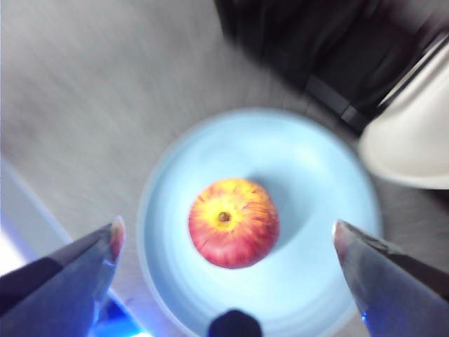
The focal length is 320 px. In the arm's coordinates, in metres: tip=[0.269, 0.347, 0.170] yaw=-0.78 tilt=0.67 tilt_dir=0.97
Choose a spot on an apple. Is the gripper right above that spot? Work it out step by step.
Apple: at (234, 223)
Going straight down, the gripper lands at: (245, 240)
Offset right in the picture ≈ -0.008 m
Offset up in the picture ≈ 0.012 m
Picture right, in the arm's axes = (cos(yaw), sin(yaw)) = (cos(-0.78), sin(-0.78)) = (0.711, -0.703)
Picture up, in the arm's axes = (-sin(yaw), cos(yaw)) = (0.703, 0.711)
Move = offset right * picture right + offset up * picture up = -0.008 * (0.711, -0.703) + 0.012 * (0.703, 0.711) = (0.003, 0.014) m
New position = tip + move = (0.269, 0.347) + (0.003, 0.014) = (0.272, 0.361) m
Length of the move = sqrt(0.003^2 + 0.014^2) = 0.014 m
Lined up (within 0.02 m)? 0.014 < 0.02, so yes
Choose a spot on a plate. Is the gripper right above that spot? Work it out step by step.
Plate: at (309, 182)
Going straight down, the gripper lands at: (245, 240)
Offset right in the picture ≈ 0.052 m
Offset up in the picture ≈ 0.054 m
Picture right, in the arm's axes = (cos(yaw), sin(yaw)) = (cos(-0.78), sin(-0.78)) = (0.711, -0.703)
Picture up, in the arm's axes = (-sin(yaw), cos(yaw)) = (0.703, 0.711)
Move = offset right * picture right + offset up * picture up = 0.052 * (0.711, -0.703) + 0.054 * (0.703, 0.711) = (0.075, 0.002) m
New position = tip + move = (0.269, 0.347) + (0.075, 0.002) = (0.344, 0.349) m
Length of the move = sqrt(0.075^2 + 0.002^2) = 0.075 m
Lined up (within 0.02 m)? 0.075 >= 0.02, so no
